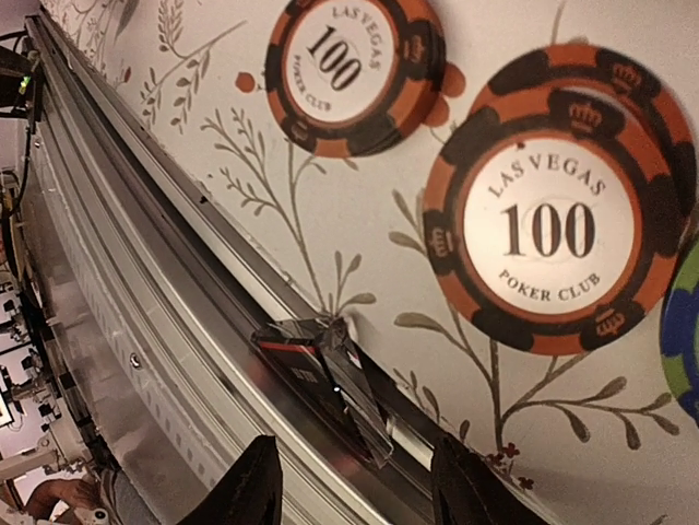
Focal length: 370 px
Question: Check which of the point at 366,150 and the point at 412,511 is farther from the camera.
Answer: point at 412,511

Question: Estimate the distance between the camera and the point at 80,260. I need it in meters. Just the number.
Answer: 0.225

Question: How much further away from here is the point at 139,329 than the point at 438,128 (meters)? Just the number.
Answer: 0.115

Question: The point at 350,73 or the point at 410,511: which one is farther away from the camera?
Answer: point at 410,511

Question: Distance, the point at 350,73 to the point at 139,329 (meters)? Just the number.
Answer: 0.178

